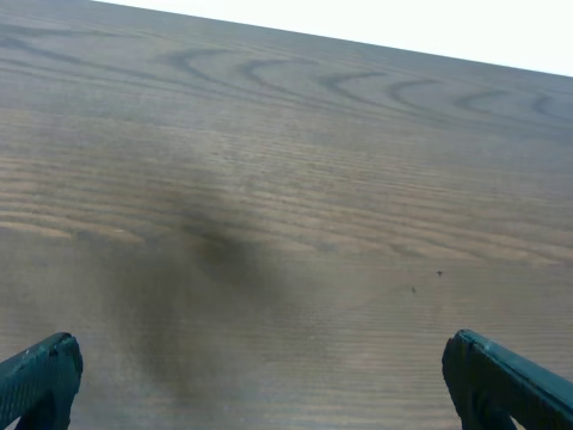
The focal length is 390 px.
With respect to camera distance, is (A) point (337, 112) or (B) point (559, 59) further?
(B) point (559, 59)

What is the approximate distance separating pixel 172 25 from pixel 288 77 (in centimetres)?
16.9

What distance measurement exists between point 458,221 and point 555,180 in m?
0.181

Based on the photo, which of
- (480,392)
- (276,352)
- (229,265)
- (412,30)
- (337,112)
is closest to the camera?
(480,392)

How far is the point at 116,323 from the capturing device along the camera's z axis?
29.8 cm

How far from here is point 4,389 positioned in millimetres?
65

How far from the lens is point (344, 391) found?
315 mm

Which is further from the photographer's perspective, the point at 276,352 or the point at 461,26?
the point at 461,26

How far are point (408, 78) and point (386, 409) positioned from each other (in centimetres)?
43.7

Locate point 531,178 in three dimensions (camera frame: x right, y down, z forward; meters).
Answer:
(0.311, -0.046, 0.508)

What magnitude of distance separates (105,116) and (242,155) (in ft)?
0.497

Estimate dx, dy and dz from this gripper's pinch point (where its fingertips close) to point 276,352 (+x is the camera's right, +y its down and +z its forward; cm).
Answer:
(-0.2, 7.9, 22.2)

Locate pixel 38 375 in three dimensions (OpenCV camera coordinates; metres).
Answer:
(-0.050, 0.032, 0.075)

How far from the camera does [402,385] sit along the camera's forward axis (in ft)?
1.081

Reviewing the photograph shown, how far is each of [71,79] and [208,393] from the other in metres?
0.361

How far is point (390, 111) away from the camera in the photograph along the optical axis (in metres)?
0.512

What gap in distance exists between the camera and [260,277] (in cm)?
34.8

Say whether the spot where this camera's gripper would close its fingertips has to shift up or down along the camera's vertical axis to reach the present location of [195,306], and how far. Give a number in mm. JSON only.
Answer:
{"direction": "down", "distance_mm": 42}

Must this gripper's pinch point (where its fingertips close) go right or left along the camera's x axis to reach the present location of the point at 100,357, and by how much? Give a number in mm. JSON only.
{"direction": "left", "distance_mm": 134}

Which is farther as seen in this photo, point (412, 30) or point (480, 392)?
point (412, 30)

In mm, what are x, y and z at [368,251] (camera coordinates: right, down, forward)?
(80, 36, 391)

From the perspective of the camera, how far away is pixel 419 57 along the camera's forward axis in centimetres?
59.3

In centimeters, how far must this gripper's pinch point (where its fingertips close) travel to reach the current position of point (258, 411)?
22.9

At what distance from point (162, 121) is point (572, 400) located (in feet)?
1.367

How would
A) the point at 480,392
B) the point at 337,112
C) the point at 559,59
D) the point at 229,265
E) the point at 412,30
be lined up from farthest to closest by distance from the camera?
the point at 559,59
the point at 412,30
the point at 337,112
the point at 229,265
the point at 480,392

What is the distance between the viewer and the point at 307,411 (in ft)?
0.986

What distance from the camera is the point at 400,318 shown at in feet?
1.185
